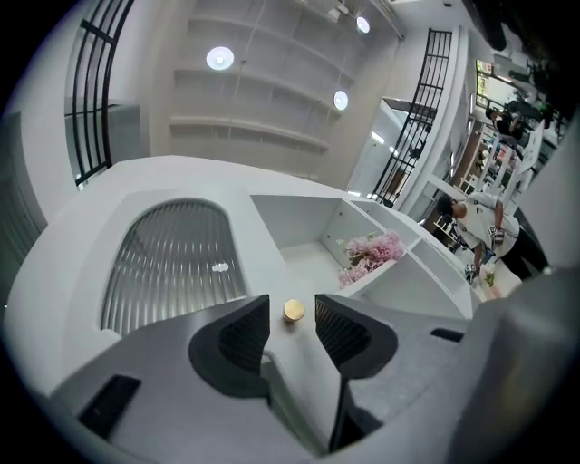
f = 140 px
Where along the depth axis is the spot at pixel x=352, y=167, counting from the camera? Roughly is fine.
4.6 m.

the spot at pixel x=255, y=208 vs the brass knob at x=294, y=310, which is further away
The spot at pixel x=255, y=208.

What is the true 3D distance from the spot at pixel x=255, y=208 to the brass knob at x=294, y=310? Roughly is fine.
0.2 m.

